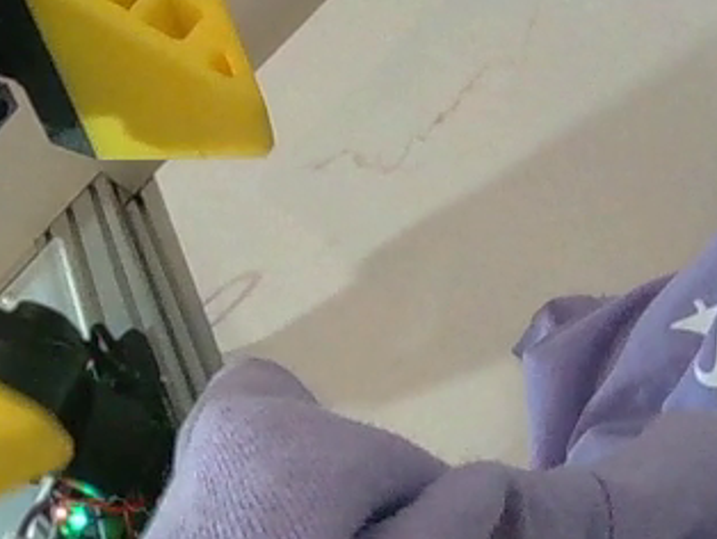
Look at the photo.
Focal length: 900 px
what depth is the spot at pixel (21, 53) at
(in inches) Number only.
8.0
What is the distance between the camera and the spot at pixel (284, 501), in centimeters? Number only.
6.8
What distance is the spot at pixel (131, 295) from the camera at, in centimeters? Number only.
64.4
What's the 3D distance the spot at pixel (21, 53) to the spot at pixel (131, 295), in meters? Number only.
0.456
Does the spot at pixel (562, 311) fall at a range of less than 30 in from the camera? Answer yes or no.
Yes
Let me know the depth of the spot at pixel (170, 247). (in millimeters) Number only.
649
